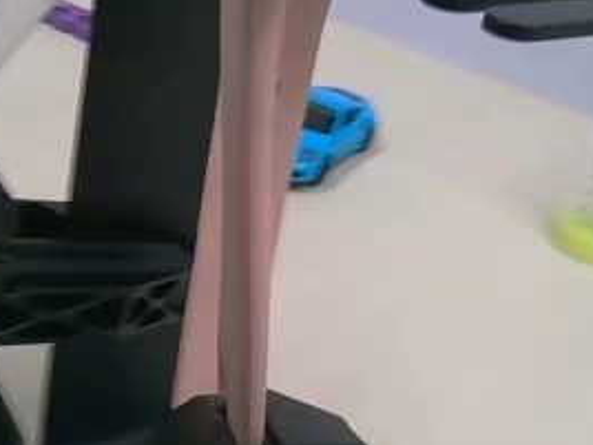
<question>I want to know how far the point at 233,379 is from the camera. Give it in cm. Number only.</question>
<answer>7.9</answer>
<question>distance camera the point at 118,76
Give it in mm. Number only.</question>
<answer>177</answer>
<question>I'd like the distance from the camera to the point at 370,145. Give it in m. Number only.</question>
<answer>0.523</answer>
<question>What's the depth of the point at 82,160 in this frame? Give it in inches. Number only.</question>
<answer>7.4</answer>
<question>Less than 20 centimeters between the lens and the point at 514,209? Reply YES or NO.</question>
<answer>NO</answer>
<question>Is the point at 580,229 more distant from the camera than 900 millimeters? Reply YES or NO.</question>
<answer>NO</answer>
